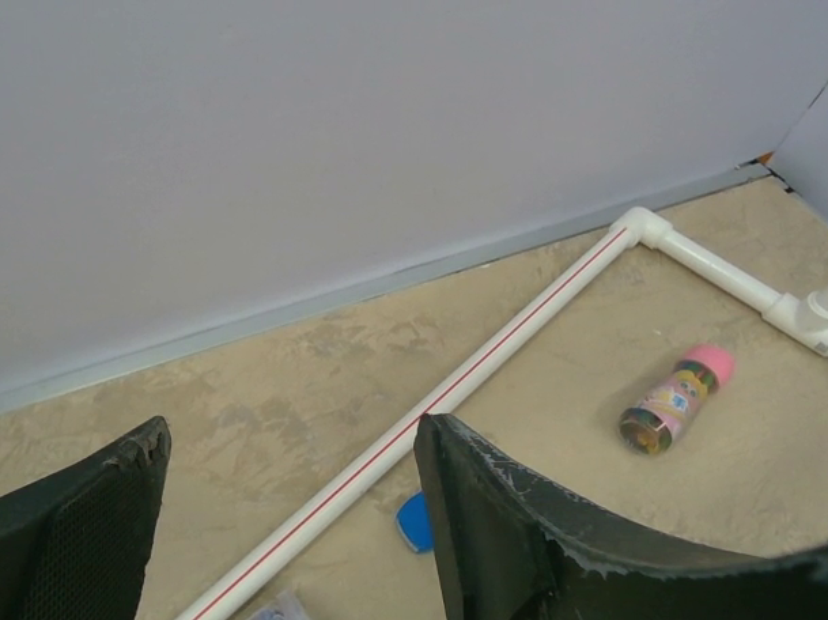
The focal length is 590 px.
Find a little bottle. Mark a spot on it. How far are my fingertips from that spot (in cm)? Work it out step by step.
Where the fingertips would meet: pixel (304, 431), depth ≈ 14.8 cm
Little bottle: pixel (651, 422), depth ≈ 48.7 cm
Forward = object depth - fingertip depth = 48.7 - 14.8 = 33.9 cm
Right of the fingertips ≈ 27.4 cm
Down from the fingertips ≈ 5.1 cm
Straight-line distance = √(forward² + right² + down²) = √(33.9² + 27.4² + 5.1²) = 43.9 cm
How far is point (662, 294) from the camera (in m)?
0.614
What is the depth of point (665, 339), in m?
0.581
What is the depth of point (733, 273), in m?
0.596
